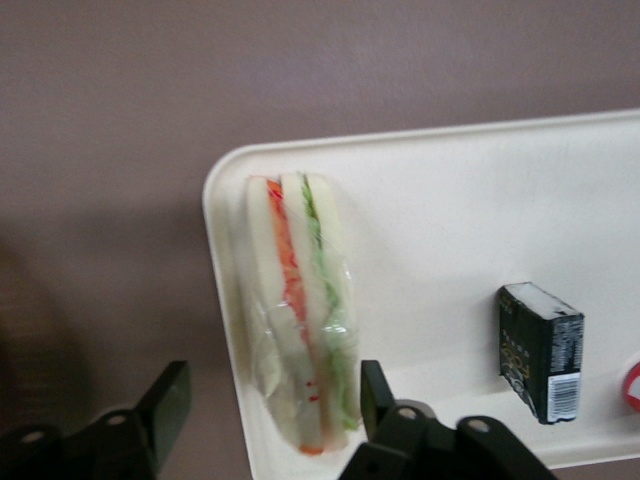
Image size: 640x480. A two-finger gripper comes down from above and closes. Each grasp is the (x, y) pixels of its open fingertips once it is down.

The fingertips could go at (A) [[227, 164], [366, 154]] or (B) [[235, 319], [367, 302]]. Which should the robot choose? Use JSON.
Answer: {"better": "B", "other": "slips"}

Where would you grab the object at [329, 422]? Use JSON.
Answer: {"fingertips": [[232, 310], [368, 303]]}

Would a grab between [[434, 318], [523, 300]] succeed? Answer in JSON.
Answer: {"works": false, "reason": "finger_hits_object"}

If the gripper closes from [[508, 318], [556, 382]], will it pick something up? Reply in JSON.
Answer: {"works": false, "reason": "slips"}

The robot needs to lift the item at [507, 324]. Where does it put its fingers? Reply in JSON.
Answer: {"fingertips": [[482, 348], [584, 348]]}

